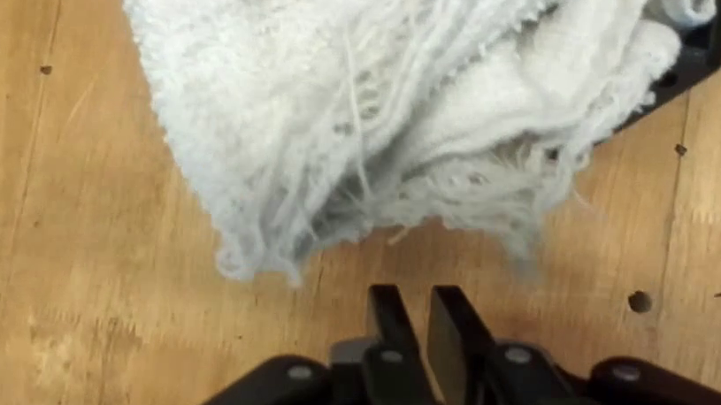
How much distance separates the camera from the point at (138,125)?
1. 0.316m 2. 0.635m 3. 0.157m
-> 1
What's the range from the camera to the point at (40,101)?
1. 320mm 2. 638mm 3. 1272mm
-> 1
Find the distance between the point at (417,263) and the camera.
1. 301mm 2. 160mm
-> 1
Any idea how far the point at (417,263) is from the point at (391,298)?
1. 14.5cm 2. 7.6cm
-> 1
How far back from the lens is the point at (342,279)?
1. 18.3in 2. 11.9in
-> 2
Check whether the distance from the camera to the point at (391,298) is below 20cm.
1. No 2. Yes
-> 2
